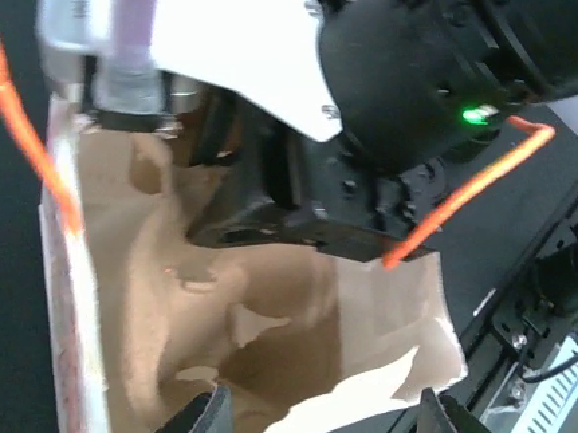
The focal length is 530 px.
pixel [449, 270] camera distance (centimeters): 52.5
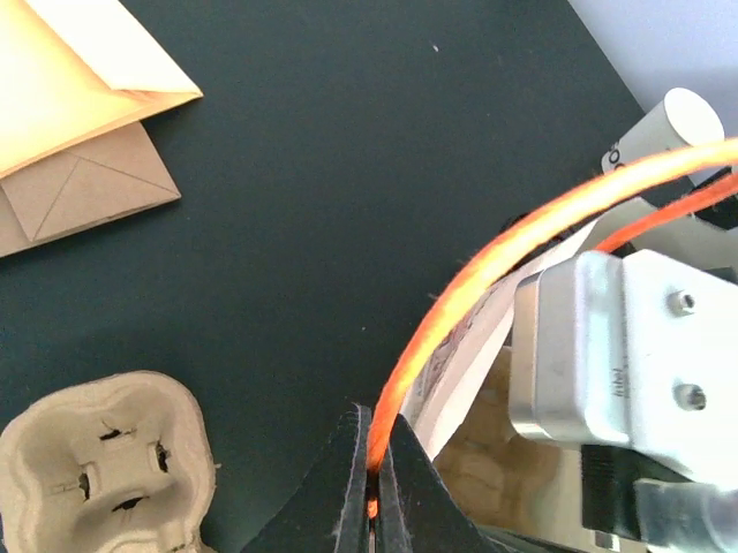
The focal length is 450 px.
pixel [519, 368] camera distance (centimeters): 10.4
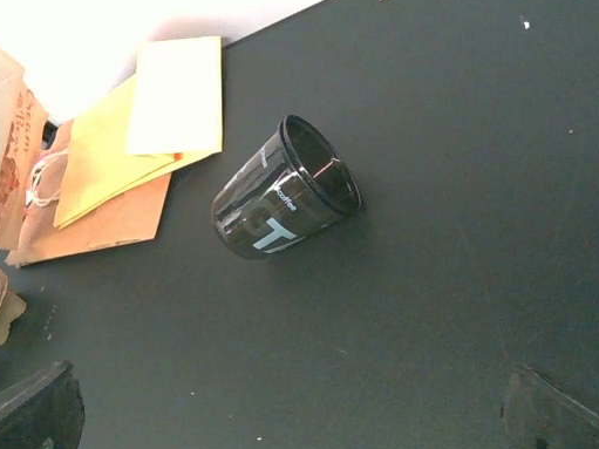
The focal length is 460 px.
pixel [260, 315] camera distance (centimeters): 36.6
